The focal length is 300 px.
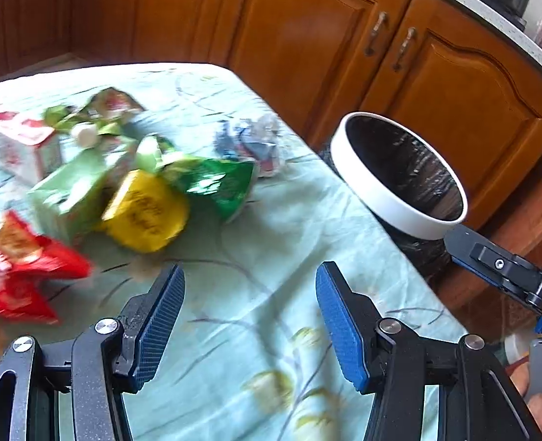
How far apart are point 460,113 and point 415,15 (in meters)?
0.229

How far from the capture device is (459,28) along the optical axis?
0.434m

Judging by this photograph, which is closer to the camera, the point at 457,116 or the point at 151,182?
the point at 151,182

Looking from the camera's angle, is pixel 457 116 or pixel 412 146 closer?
pixel 412 146

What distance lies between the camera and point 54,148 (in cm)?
18.2

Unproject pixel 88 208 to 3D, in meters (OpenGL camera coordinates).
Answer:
(-0.111, 0.005, -0.161)

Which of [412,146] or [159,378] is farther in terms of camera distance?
[412,146]

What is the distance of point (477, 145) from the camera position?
0.558m

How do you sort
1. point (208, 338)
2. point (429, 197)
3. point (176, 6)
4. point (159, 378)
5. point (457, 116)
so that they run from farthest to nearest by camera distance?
point (176, 6)
point (457, 116)
point (429, 197)
point (208, 338)
point (159, 378)

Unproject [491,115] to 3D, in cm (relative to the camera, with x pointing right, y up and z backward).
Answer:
(48.7, 21.2, -50.3)

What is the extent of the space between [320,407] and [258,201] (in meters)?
0.169

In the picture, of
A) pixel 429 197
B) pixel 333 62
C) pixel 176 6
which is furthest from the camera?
pixel 176 6

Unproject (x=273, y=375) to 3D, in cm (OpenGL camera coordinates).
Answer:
(0.3, -9.4, -16.7)

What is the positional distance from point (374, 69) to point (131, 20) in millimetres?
832

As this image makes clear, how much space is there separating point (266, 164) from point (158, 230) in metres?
0.127

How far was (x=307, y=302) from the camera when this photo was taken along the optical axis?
0.675ft

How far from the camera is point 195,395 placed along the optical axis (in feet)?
0.479

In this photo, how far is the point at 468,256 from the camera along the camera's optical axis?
0.424ft

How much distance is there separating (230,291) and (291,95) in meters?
0.645

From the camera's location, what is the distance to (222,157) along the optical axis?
24.8cm

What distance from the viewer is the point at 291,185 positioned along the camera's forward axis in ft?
0.923

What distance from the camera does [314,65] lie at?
0.646 m

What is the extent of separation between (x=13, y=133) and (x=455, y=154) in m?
0.768
